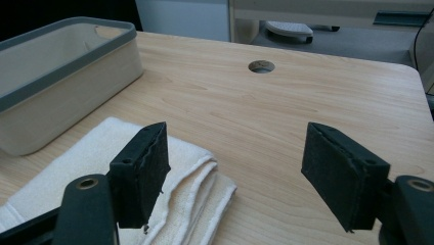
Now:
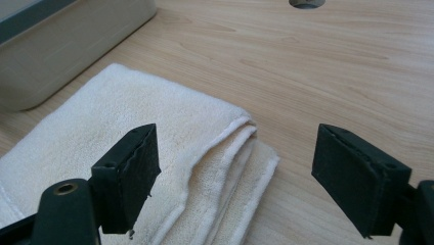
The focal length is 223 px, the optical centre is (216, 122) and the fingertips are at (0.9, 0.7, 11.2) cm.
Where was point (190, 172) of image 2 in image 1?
[169, 195]
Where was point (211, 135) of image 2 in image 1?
[184, 169]
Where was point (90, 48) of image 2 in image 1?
[87, 103]
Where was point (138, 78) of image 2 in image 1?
[131, 128]
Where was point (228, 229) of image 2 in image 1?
[197, 238]
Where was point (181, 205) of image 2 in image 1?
[163, 220]
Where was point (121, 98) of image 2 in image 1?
[118, 143]
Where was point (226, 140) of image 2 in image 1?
[195, 172]
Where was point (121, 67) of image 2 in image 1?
[117, 120]
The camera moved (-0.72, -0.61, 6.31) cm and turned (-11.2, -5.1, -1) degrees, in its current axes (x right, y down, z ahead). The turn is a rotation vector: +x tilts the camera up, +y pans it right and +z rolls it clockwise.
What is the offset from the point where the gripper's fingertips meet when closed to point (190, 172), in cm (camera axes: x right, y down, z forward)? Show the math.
In image 1: (169, 195)
Lens distortion: small
Corrected for the turn = (169, 195) rotated by (11.2, 5.1, 1) degrees = (190, 148)
Disparity in y = 148 − 172 = -24 px
Pixels from centre = 148 − 122 = 26 px
Depth = (focal length × move down − pixels from centre × move ahead) ÷ disparity = (223 × (-0.61) − 26 × 6.31) ÷ (-24) = (-136.03 − 164.06) ÷ (-24) = -300.09 ÷ (-24) = 12.5 cm
Right of the camera = (x − centre x) × depth ÷ focal length = (190 − 216) × 12.5 ÷ 223 = -1.5 cm
Down from the camera = (y − centre y) × depth ÷ focal length = (172 − 122) × 12.5 ÷ 223 = 2.8 cm
From the fingertips = (right, down, depth) − fingertips = (-1.5, 2.8, 12.5) − (0.9, 0.7, 11.2) = (-2.4, 2.1, 1.3) cm
Between the fingers? no
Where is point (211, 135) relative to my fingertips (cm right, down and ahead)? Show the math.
In image 1: (184, 169)
Lens distortion: small
Corrected for the turn = (184, 169) rotated by (11.2, 5.1, 1) degrees = (204, 124)
Disparity in y = 124 − 135 = -11 px
Pixels from centre = 124 − 122 = 2 px
Depth = (focal length × move down − pixels from centre × move ahead) ÷ disparity = (223 × (-0.61) − 2 × 6.31) ÷ (-11) = (-136.03 − 12.62) ÷ (-11) = -148.65 ÷ (-11) = 13.5 cm
Right of the camera = (x − centre x) × depth ÷ focal length = (211 − 216) × 13.5 ÷ 223 = -0.3 cm
Down from the camera = (y − centre y) × depth ÷ focal length = (135 − 122) × 13.5 ÷ 223 = 0.8 cm
From the fingertips = (right, down, depth) − fingertips = (-0.3, 0.8, 13.5) − (0.9, 0.7, 11.2) = (-1.2, 0.1, 2.3) cm
Between the fingers? no
